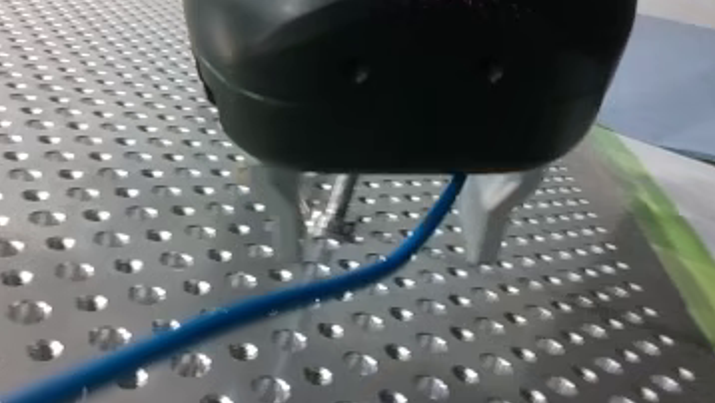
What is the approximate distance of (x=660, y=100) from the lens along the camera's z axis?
76.0cm

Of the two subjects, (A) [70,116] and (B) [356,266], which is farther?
(A) [70,116]

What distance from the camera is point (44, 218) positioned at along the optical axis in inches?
7.00

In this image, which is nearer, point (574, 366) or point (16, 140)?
point (574, 366)

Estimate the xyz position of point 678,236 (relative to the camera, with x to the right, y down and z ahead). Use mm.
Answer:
(183, 20, 352)

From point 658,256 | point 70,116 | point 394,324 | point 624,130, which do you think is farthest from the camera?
point 624,130

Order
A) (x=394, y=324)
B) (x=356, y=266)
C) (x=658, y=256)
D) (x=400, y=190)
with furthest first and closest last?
(x=658, y=256) > (x=400, y=190) > (x=356, y=266) > (x=394, y=324)

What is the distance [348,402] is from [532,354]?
72 millimetres

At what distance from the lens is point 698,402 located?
7.71 inches

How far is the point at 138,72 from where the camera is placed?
1.074ft

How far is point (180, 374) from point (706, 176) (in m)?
0.56

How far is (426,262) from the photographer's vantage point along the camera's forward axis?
22.6 cm

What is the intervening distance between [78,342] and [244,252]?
65 mm

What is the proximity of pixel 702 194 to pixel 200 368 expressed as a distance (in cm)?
46.4

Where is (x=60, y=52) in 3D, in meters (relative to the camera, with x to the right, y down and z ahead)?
(-0.156, -0.078, 0.320)

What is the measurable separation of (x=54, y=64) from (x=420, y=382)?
0.803ft

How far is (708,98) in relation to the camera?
0.78 m

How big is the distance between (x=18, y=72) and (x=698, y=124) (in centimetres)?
70.7

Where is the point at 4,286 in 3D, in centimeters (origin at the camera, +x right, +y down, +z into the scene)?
(-8.6, 2.1, 14.7)

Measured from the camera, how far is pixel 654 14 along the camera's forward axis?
109.1 centimetres

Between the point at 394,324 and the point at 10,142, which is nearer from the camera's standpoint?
the point at 394,324

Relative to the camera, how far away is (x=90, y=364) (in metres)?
0.13

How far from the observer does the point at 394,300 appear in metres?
0.20
